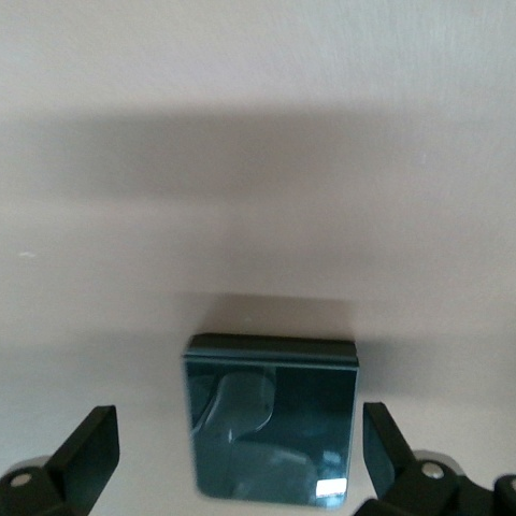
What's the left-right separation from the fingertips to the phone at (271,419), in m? About 0.012 meters to the right.
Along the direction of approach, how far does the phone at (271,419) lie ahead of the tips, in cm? Approx. 1.3 centimeters.
